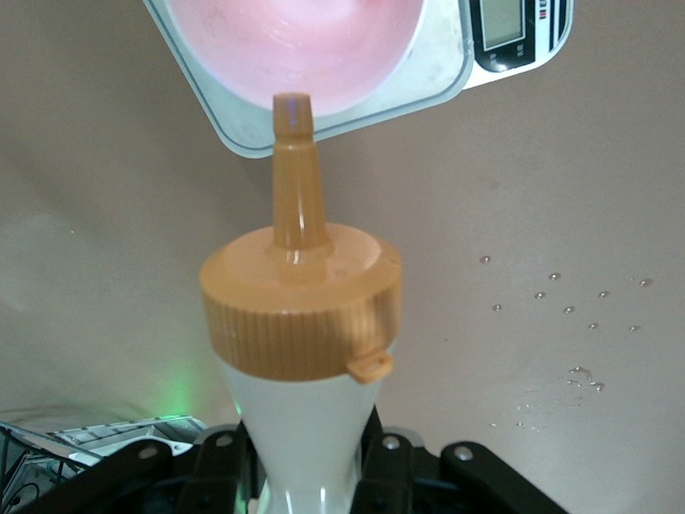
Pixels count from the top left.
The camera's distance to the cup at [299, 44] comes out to 209 millimetres.
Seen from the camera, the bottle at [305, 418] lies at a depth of 100 millimetres.
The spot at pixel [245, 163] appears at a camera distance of 294 millimetres.
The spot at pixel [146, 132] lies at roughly 277 millimetres from the camera.
